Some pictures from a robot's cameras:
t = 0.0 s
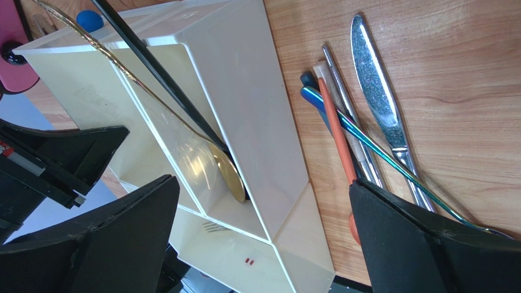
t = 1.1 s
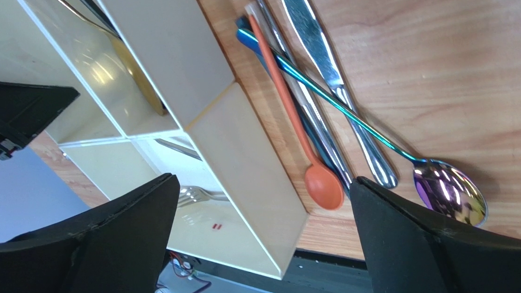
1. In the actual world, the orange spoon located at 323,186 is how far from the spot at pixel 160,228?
0.167 metres
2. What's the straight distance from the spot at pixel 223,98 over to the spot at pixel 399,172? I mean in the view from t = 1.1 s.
0.147 metres
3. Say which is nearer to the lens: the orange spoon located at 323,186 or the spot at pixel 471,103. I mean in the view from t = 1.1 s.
the spot at pixel 471,103
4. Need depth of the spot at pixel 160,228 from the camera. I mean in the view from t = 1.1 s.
0.127 metres
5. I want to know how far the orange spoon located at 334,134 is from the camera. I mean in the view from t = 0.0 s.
0.207 metres
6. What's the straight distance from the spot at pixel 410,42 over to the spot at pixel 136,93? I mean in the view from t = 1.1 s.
0.206 metres
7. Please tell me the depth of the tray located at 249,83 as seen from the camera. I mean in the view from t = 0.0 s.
0.188 metres
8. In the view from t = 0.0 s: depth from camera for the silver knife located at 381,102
0.184 metres
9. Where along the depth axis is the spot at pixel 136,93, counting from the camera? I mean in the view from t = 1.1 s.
0.250 metres
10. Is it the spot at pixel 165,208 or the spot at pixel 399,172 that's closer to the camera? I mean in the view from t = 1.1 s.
the spot at pixel 165,208
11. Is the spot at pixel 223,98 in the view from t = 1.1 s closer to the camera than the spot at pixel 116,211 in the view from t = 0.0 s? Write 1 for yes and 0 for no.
0
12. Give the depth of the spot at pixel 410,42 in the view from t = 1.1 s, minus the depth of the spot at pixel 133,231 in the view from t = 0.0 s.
0.067 metres
